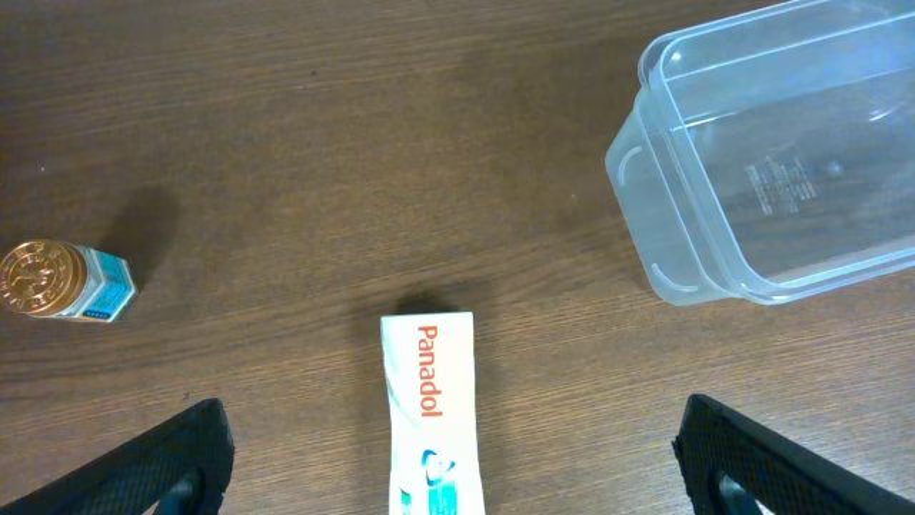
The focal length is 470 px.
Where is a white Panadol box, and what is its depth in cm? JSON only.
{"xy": [429, 415], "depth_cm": 23.6}
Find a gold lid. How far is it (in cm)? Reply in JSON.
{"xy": [57, 279], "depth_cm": 23.1}
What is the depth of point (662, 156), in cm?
21.8
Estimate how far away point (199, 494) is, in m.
0.084
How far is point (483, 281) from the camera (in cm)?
28.7
